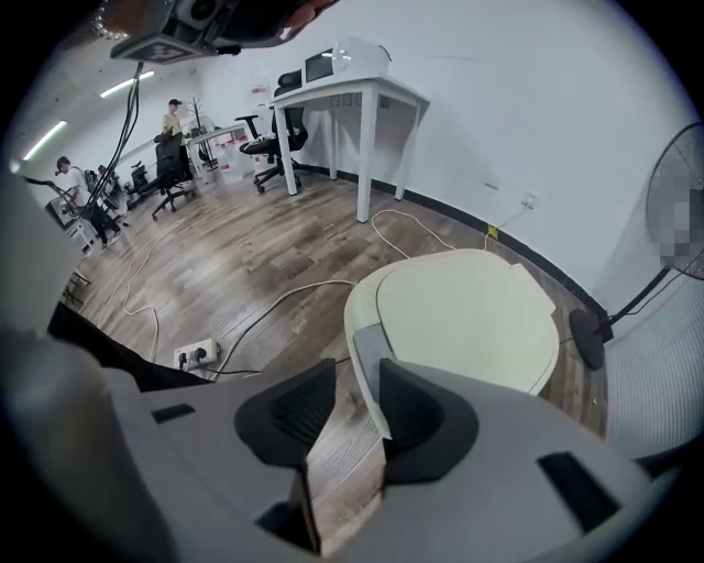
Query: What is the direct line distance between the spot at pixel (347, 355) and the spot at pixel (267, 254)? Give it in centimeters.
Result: ~66 centimeters
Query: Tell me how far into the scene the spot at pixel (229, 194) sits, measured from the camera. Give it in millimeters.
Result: ~1485 millimeters
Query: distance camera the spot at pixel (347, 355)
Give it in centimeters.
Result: ~52 centimeters
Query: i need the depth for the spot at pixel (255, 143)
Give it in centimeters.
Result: ~117 centimeters
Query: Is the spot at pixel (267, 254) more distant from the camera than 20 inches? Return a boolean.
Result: true
